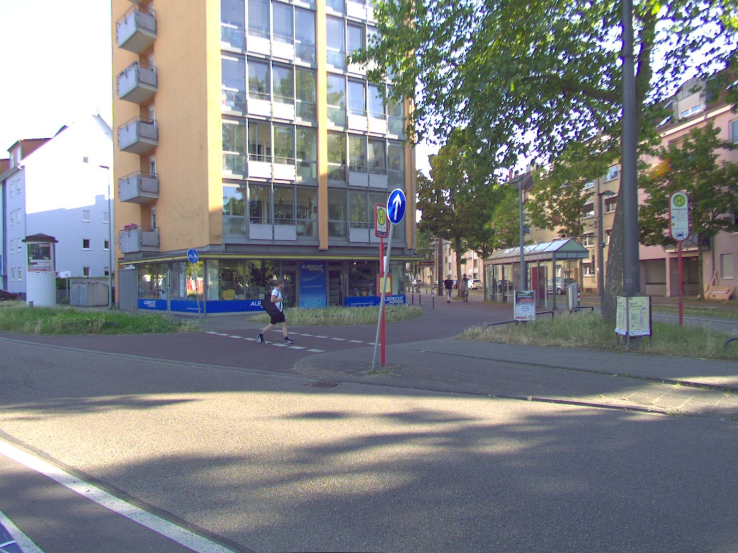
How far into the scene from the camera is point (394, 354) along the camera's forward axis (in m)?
10.6

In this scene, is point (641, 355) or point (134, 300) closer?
point (641, 355)

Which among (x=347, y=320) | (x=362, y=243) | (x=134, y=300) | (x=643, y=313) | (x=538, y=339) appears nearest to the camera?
(x=643, y=313)

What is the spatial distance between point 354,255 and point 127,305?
14123mm

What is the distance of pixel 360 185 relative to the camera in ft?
75.3

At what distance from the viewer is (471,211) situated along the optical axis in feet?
101

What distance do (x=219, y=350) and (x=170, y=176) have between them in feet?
47.8

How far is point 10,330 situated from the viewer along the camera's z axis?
50.1ft

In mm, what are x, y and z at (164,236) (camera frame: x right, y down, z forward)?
(-10495, -2014, 22910)

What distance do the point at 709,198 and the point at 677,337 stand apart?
19958 mm

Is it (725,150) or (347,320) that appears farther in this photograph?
(725,150)

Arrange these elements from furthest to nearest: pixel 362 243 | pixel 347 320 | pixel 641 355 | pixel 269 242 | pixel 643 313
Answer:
pixel 362 243 → pixel 269 242 → pixel 347 320 → pixel 643 313 → pixel 641 355

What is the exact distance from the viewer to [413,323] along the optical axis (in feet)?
59.3

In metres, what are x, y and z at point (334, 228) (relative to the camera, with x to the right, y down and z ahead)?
(-1.72, -2.30, 22.72)

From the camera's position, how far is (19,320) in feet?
55.5

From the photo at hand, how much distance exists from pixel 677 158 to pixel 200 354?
3001 cm

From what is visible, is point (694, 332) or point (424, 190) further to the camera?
point (424, 190)

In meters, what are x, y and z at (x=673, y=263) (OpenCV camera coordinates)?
(22.53, -0.92, 36.12)

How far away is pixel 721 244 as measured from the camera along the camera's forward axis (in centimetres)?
3170

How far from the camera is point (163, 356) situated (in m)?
10.0

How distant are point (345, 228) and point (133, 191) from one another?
11.2 m

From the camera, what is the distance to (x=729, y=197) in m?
28.2

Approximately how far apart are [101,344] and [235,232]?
29.8 ft
